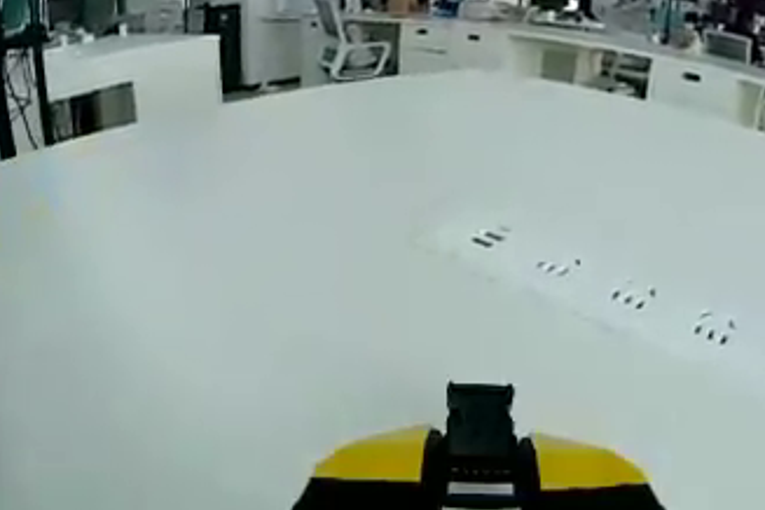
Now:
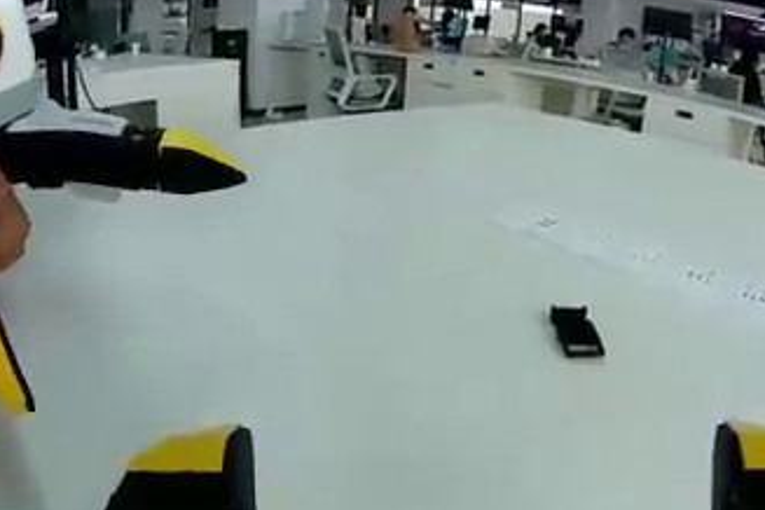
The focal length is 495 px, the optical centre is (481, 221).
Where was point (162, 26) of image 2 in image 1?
[159, 5]
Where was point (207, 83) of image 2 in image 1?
[189, 61]
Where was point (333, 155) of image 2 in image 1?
[249, 148]
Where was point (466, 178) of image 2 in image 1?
[398, 173]
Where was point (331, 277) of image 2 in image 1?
[152, 348]
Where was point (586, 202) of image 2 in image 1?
[551, 203]
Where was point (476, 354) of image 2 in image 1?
out of view
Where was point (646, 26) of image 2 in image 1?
out of view
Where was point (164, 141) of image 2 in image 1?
moved
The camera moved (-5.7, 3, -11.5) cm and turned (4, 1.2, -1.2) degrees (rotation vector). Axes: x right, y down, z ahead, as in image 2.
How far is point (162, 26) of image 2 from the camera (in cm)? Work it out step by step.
In image 1: (159, 5)
Lens distortion: too large to triangulate
Estimated depth ~ 460.7 cm
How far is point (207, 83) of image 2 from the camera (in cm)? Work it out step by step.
In image 1: (189, 61)
Lens distortion: too large to triangulate
Estimated depth ~ 178.4 cm
